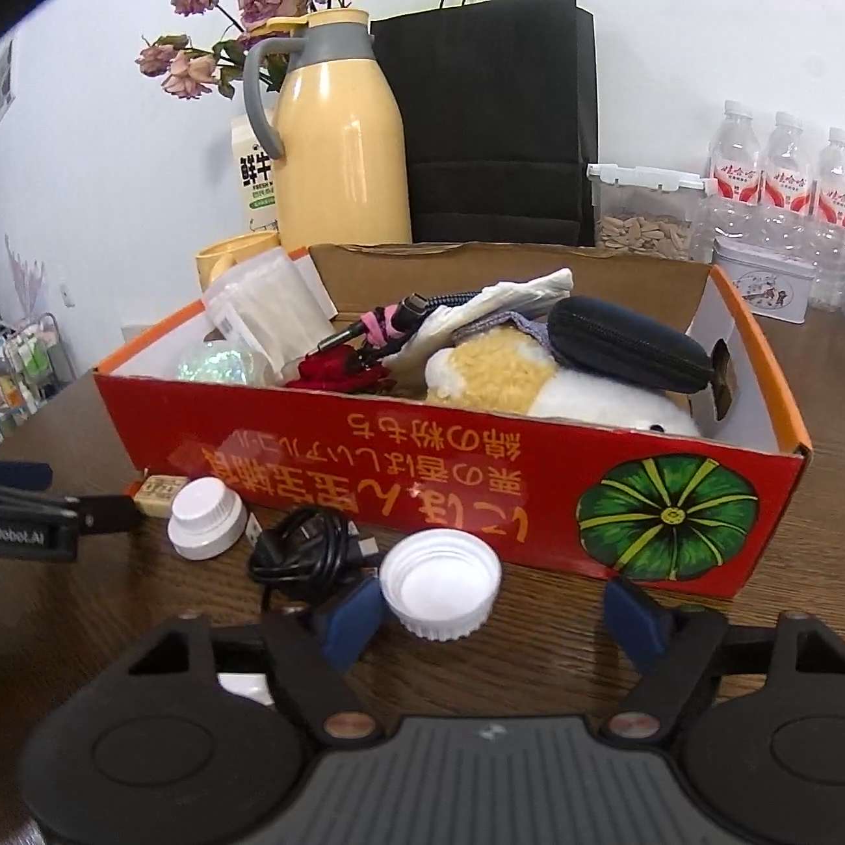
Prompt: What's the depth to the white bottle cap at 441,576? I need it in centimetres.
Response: 16.3 cm

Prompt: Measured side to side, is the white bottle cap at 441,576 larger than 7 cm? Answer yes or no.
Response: no

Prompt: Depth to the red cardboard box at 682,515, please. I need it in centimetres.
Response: 14.5 cm

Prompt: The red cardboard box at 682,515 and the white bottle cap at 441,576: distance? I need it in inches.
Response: 3.3 in

